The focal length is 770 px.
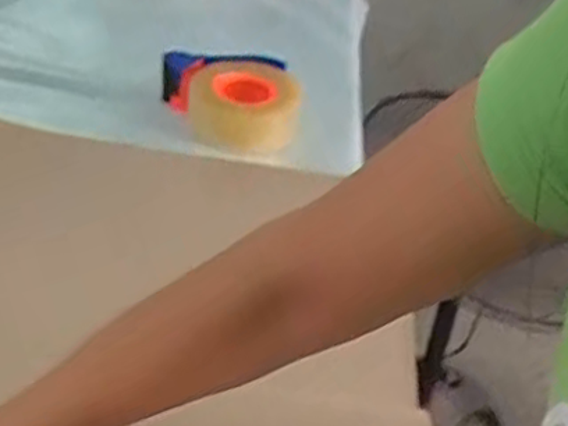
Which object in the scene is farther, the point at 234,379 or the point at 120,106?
the point at 120,106

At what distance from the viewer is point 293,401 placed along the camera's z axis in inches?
21.02

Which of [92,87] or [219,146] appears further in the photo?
[92,87]

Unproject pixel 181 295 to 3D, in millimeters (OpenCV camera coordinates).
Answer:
(-52, 42, 391)

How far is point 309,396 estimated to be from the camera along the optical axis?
1.768 feet

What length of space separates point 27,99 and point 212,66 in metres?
0.225

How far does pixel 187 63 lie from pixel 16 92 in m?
0.204

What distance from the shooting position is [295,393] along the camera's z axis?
53.6 centimetres

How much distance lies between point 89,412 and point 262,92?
50.7cm

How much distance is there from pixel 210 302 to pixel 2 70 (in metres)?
0.652

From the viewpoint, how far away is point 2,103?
0.885 metres

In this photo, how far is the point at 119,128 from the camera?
1.044m

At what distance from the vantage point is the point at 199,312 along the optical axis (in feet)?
1.256

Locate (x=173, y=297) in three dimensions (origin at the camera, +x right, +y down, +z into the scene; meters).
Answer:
(-0.057, 0.043, 0.395)

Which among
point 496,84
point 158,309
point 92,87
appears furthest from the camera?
point 92,87

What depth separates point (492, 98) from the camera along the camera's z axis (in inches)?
11.43

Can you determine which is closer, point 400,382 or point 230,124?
point 400,382

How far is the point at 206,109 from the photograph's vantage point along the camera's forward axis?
2.792 ft

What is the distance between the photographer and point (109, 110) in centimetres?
100.0

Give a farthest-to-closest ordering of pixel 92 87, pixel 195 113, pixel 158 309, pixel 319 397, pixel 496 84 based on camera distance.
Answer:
1. pixel 92 87
2. pixel 195 113
3. pixel 319 397
4. pixel 158 309
5. pixel 496 84

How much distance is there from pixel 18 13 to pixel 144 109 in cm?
24.0

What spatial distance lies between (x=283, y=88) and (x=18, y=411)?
0.511 m

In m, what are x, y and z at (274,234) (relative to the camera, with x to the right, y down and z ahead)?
(-0.004, 0.011, 0.379)
